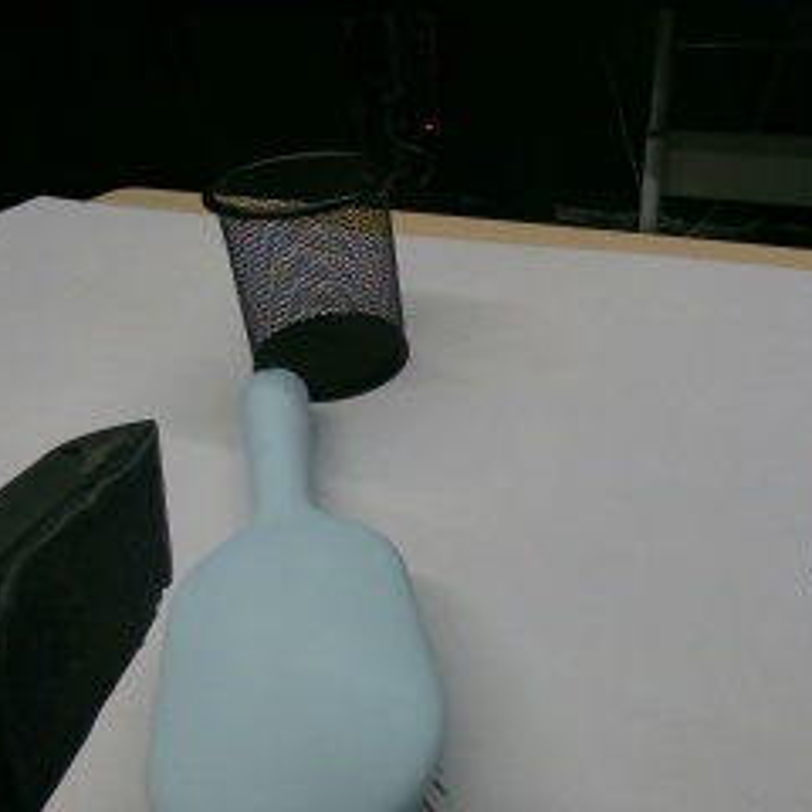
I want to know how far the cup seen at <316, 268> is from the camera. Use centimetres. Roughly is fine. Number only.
32
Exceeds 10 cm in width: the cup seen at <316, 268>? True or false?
False
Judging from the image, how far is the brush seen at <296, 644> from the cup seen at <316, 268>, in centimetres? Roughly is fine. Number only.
18
